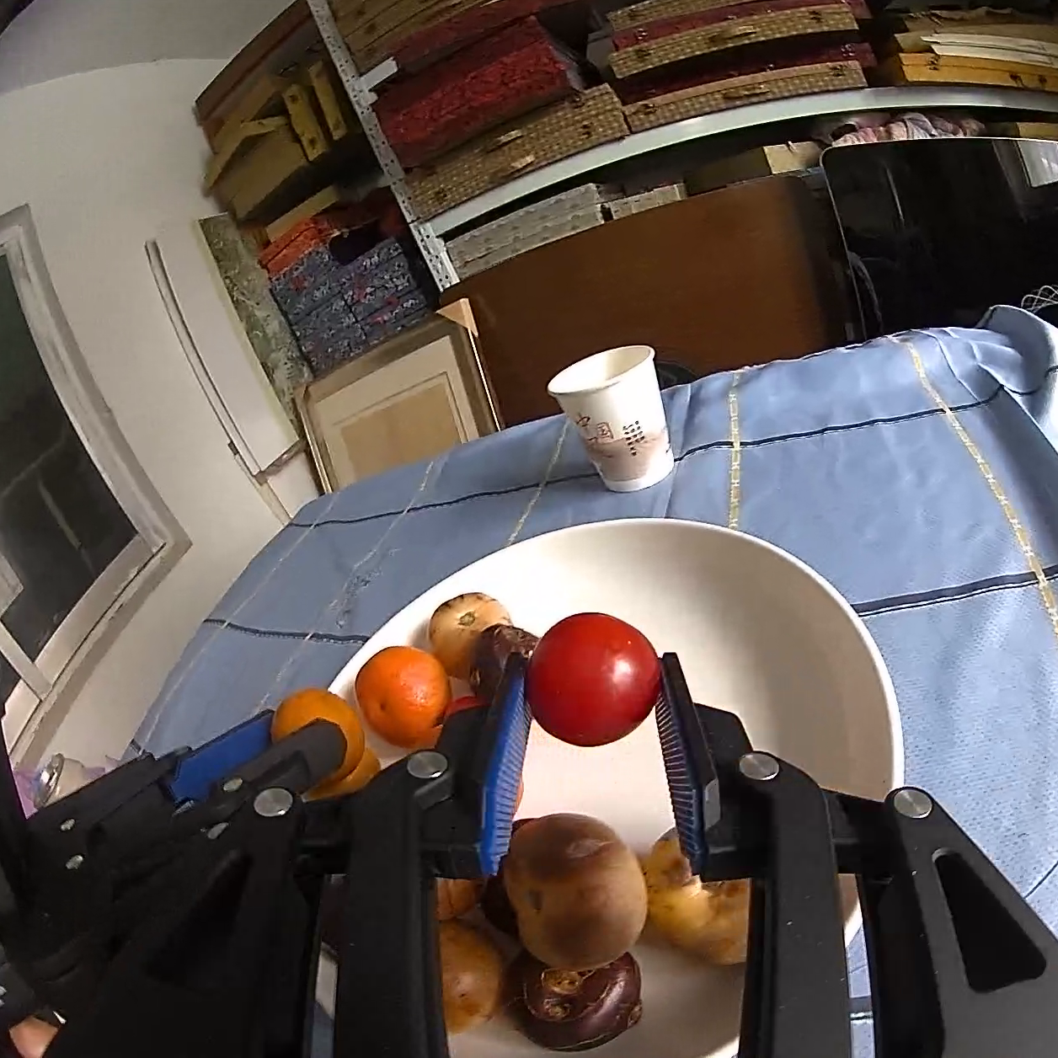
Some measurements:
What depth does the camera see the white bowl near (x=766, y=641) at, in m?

0.20

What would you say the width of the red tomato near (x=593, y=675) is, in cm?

3

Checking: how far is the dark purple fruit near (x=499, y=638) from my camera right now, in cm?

21

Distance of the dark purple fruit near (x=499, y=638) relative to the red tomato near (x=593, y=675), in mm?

111

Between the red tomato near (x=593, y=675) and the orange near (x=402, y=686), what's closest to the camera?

red tomato

